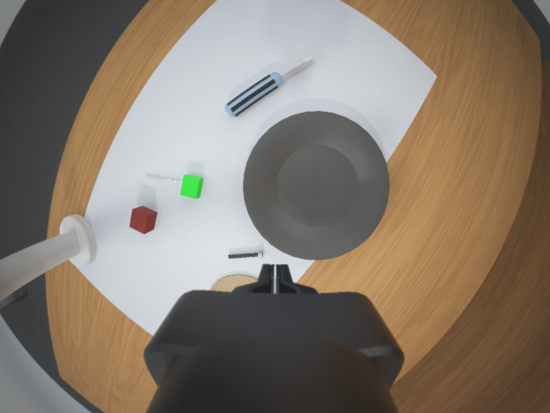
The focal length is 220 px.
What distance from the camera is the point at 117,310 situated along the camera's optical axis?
0.29 meters

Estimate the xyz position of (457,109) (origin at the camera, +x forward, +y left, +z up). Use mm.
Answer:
(231, -274, 146)

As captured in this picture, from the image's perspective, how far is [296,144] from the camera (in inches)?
9.42

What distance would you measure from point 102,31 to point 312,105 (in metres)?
1.55

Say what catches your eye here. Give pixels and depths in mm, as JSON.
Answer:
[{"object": "screwdriver", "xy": [262, 88], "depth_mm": 218}, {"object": "block", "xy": [191, 186], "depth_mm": 242}, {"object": "bolt", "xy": [246, 255], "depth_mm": 262}, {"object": "plate", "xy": [316, 185], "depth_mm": 249}, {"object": "cube", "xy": [143, 219], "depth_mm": 238}]

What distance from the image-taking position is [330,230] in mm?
255

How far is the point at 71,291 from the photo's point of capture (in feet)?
0.97

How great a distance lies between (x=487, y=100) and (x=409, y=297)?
36.4 cm

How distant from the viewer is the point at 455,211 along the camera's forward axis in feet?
0.84

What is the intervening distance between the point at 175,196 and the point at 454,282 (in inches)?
17.94

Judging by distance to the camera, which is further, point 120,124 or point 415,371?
point 415,371

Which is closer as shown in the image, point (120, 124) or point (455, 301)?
point (120, 124)

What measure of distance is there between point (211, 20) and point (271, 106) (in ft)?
0.54

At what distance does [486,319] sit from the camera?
0.895 ft

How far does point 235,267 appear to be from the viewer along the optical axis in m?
0.27

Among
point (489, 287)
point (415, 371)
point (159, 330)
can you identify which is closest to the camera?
point (159, 330)

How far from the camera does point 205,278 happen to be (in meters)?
0.28

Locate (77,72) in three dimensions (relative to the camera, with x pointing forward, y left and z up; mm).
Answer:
(794, 1228, 832)
